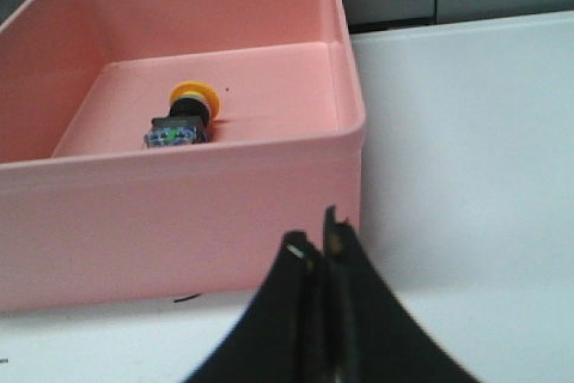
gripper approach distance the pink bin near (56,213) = 15 cm
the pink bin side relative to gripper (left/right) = left
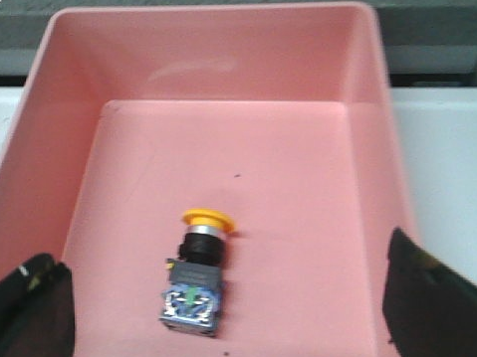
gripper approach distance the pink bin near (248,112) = 31 cm
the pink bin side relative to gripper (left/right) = right
